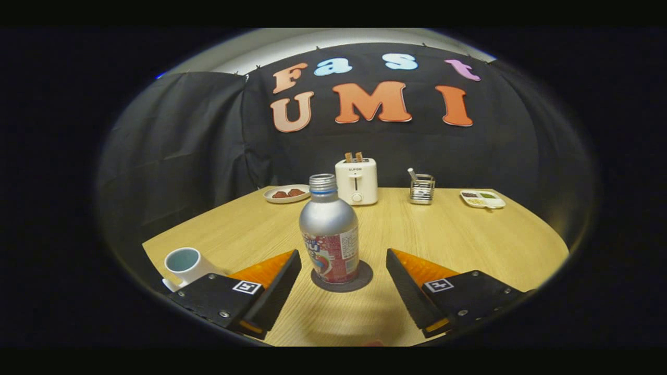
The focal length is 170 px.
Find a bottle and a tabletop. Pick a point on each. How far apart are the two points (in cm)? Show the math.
Bottle: at (329, 231), depth ≈ 18.6 cm
Tabletop: at (469, 245), depth ≈ 27.6 cm
Difference in the image plane ≈ 32.5 cm
Depth difference = 27.6 − 18.6 = 9.0 cm
Distance = √(difference in the image plane² + depth difference²) = √(32.5² + 9.0²) = 33.7 cm
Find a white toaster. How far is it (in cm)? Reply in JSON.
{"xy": [356, 180], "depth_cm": 57.4}
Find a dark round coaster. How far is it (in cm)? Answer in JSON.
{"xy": [364, 276], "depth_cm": 25.0}
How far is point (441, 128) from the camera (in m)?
0.664
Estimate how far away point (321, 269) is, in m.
0.215
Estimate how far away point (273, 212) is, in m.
0.564
